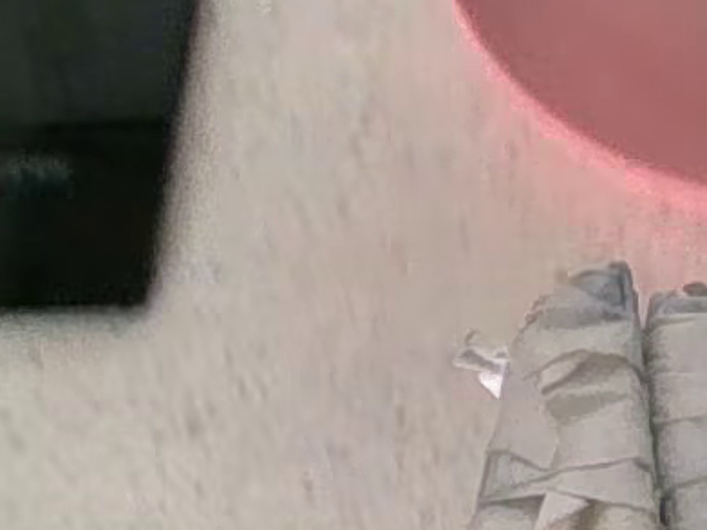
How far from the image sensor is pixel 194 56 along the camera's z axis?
35.3 centimetres

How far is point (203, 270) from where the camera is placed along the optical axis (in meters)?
0.33

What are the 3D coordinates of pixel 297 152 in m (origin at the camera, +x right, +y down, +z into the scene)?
(-0.014, -0.030, 0.332)

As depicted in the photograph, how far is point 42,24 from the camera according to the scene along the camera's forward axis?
0.37 metres

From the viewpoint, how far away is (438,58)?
332 millimetres

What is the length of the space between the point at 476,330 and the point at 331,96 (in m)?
0.08

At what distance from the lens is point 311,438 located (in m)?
0.30

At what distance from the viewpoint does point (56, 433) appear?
319 millimetres

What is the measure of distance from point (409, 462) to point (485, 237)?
0.204 feet

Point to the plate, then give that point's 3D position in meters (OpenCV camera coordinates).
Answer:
[691, 47], at (0.090, -0.058, 0.308)

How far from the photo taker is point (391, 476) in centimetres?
29.1

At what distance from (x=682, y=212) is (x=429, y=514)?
10.1cm

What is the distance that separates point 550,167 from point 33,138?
0.15m

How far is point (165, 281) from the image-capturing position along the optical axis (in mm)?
329

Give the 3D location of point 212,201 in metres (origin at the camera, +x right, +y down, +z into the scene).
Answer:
(-0.037, -0.017, 0.334)
